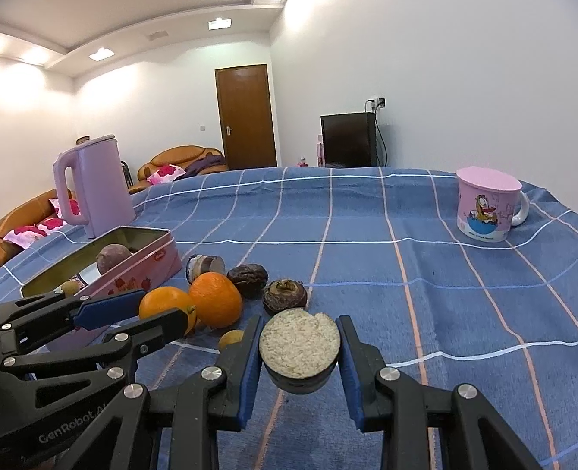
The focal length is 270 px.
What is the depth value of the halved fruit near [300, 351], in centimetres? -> 9.3 centimetres
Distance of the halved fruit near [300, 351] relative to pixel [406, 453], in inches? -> 2.3 inches
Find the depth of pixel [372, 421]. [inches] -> 2.2 inches
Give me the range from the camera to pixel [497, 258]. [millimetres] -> 244 millimetres
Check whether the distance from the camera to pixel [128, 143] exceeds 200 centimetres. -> Yes
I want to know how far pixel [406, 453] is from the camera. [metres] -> 0.039 metres
